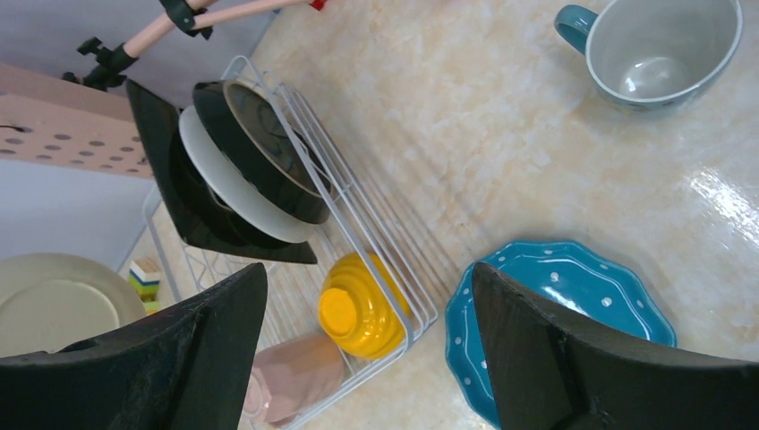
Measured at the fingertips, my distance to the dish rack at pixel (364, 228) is 0.329 metres.
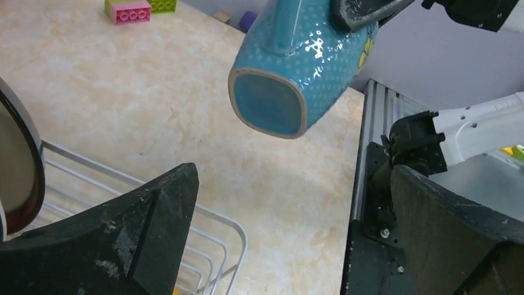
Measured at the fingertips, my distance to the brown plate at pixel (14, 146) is 0.217 metres.
